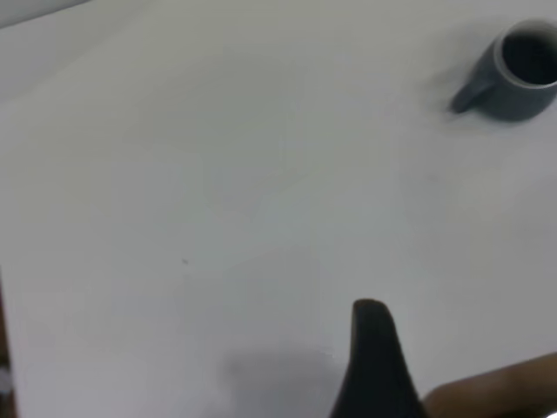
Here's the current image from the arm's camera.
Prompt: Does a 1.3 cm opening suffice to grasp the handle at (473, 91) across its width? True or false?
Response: false

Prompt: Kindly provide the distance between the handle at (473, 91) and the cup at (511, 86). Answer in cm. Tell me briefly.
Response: roughly 4.9 cm

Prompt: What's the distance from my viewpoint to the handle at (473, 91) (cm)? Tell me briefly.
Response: Estimated at 59.5 cm.

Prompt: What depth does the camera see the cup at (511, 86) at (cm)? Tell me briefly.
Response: Its depth is about 55.3 cm.

